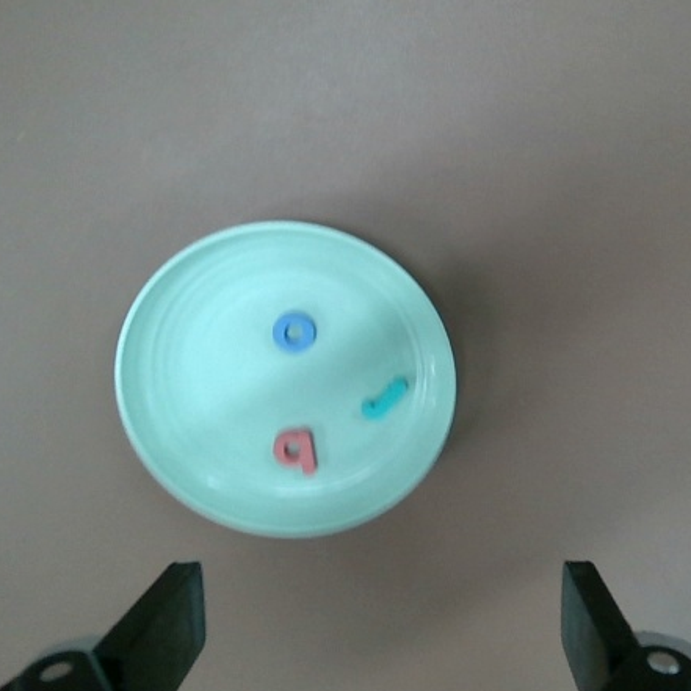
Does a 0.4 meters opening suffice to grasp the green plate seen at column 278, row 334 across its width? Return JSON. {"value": true}
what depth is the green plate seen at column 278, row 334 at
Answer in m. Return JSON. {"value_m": 0.369}
